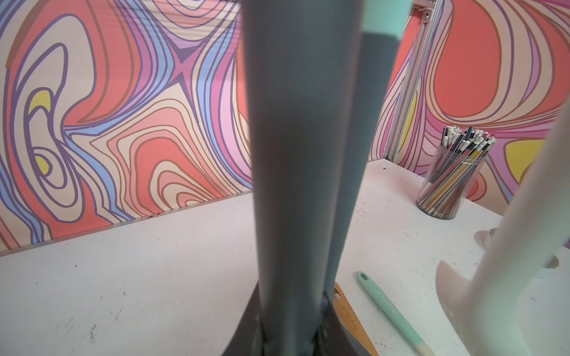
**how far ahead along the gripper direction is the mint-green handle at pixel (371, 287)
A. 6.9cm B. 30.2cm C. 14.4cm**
C

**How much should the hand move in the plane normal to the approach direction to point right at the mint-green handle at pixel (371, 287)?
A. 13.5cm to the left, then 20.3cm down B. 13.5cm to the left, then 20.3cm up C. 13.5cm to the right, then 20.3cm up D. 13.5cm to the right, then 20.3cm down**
D

